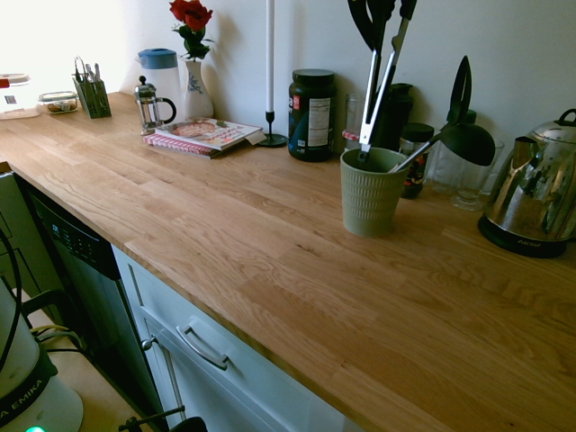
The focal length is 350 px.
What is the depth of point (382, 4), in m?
0.51
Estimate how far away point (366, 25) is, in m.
0.53
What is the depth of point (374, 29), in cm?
53.2
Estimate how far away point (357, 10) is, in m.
0.52
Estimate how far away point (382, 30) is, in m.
0.55
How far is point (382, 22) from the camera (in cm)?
53.3
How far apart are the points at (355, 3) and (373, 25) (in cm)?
4.2
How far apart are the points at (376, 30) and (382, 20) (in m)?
0.02
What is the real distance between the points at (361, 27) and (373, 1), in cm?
4.7
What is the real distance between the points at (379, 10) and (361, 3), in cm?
2.8
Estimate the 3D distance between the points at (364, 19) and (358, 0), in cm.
2.9
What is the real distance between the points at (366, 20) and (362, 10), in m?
0.02
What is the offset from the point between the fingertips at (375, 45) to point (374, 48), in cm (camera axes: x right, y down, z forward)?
-0.3, 0.8, -0.8
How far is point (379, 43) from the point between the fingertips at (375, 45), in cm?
1.3
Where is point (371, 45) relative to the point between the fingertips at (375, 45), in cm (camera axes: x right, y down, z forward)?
-0.9, 0.4, -0.9
